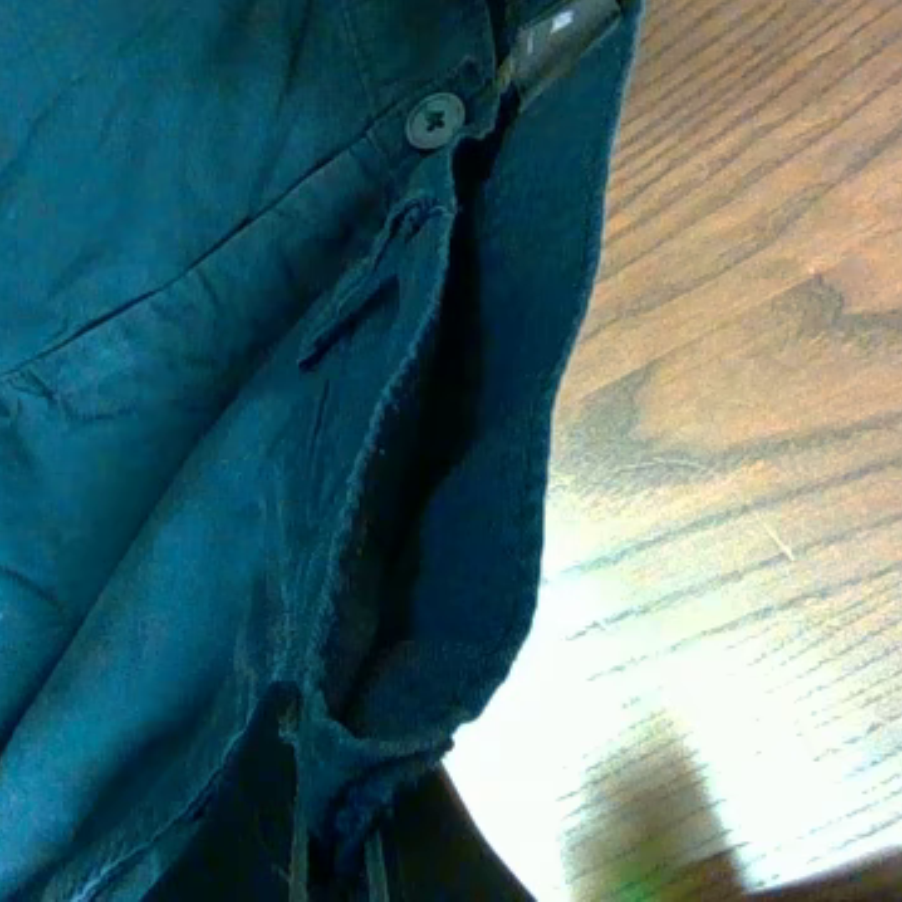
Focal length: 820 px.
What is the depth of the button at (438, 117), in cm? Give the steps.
Real span ≈ 2.0 cm
Opposite edges: (411, 145), (457, 98)
Apparent span = √((457 − 411)² + (145 − 98)²) = 66 px
Distance from the camera = focal length × real span / apparent span = 820 × 2.0 / 66 = 24.8 cm
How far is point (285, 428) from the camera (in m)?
0.287
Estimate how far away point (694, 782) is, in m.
0.281
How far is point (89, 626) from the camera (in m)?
0.310
